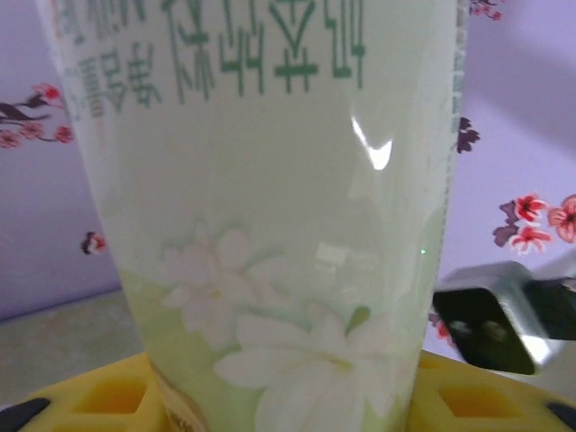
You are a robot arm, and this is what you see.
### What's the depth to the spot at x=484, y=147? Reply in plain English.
Roughly 603 mm.

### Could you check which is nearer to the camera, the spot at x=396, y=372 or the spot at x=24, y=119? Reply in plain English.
Should be the spot at x=396, y=372.

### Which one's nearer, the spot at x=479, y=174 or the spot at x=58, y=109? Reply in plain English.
The spot at x=58, y=109, I think.

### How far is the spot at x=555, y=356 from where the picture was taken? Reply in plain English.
Looks like 149 mm.

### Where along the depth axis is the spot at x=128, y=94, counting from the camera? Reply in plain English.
Somewhere near 51 mm.

